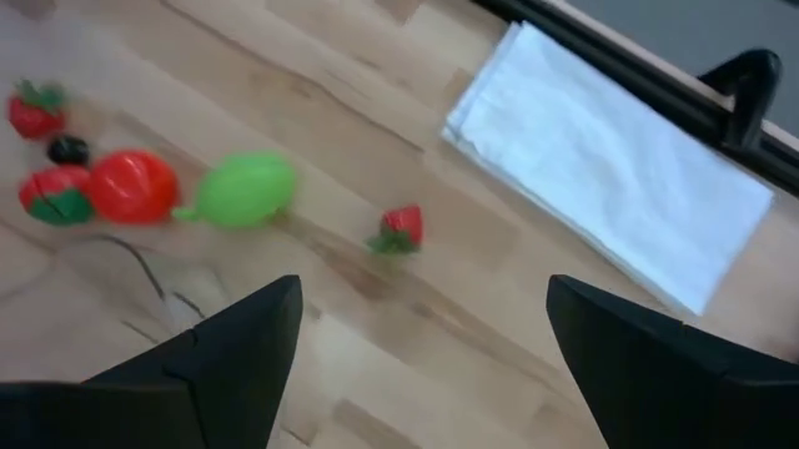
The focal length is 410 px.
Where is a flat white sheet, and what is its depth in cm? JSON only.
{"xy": [617, 162], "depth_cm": 31.2}
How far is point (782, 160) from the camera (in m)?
0.308
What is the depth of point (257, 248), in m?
0.308
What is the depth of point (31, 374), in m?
0.296
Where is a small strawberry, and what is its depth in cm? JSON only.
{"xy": [400, 228], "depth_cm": 27.9}
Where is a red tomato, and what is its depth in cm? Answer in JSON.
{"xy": [132, 186], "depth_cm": 27.2}
